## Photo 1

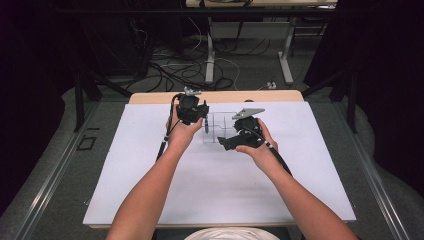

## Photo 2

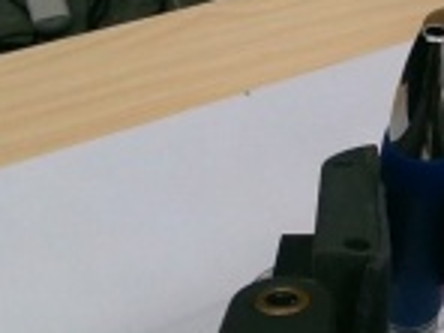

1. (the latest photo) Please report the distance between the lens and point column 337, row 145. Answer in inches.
Its depth is about 12.2 in.
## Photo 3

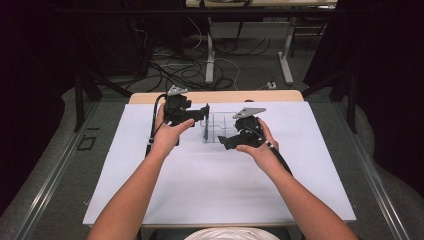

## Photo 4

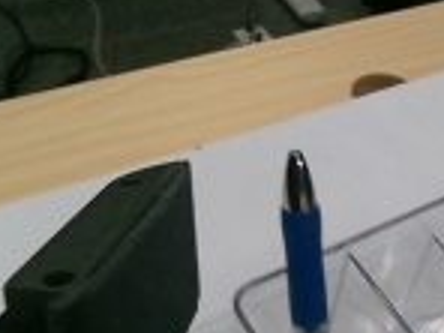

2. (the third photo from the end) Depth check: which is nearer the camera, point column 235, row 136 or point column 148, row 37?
Point column 235, row 136, it seems.
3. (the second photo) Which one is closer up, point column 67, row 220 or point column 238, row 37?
Point column 67, row 220.
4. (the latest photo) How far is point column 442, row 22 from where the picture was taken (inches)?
Point column 442, row 22 sits about 20.2 in away.
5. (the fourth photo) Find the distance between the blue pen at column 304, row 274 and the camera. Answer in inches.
Looks like 7.4 in.
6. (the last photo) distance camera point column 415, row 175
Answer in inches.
Somewhere near 14.3 in.
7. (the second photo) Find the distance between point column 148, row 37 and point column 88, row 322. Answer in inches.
That's roughly 7.4 in.
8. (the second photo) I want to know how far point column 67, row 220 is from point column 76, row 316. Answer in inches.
About 1.8 in apart.
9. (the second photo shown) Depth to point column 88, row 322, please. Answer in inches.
It's about 10.5 in away.
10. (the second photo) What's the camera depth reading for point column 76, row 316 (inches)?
Looks like 10.6 in.
